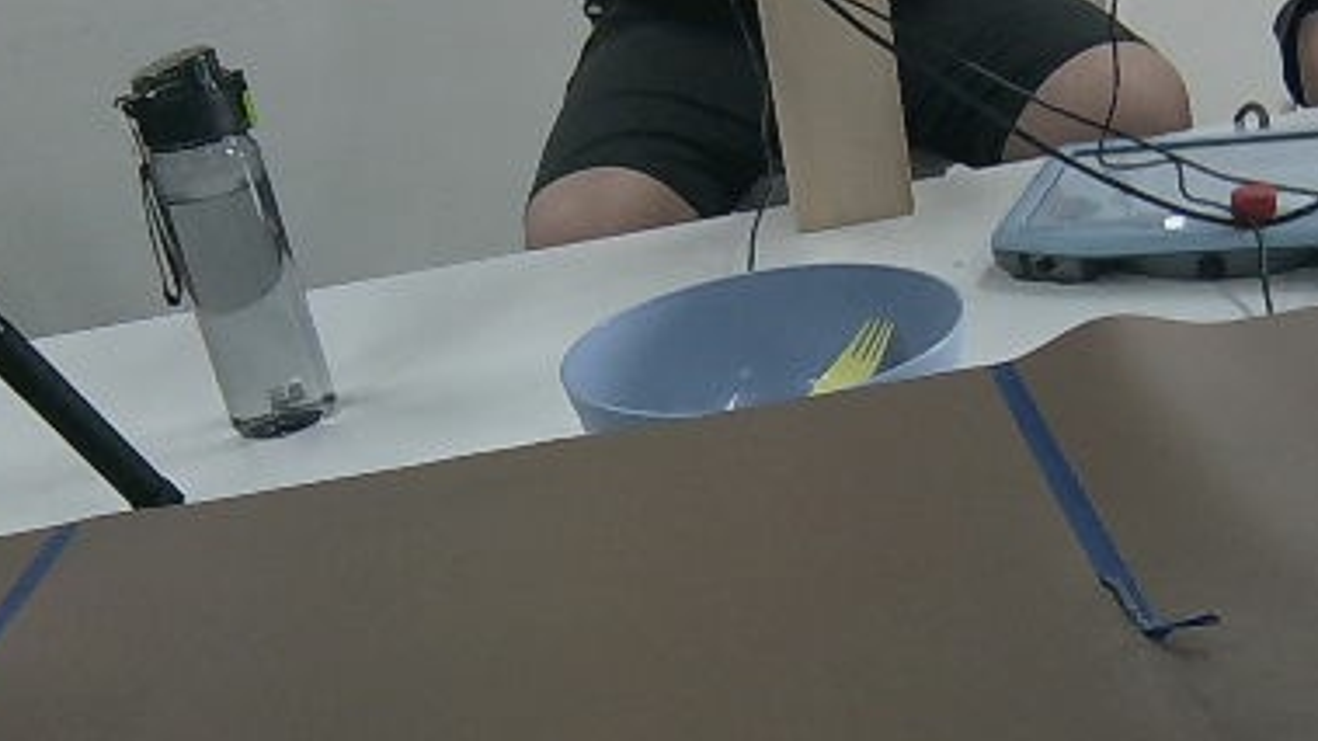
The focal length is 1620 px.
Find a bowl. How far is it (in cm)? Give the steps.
Position in the image: (728, 342)
Opposite edges: (560, 375), (960, 299)
Span in the image = sqrt((960 - 560)^2 + (375 - 299)^2) = 407 px
Actual span ≈ 19.6 cm
Depth = focal length * actual span / span in the image = 1620 * 19.6 / 407 = 78.0 cm
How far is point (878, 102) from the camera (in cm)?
120.1
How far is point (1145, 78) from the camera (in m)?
1.363
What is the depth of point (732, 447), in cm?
64.6
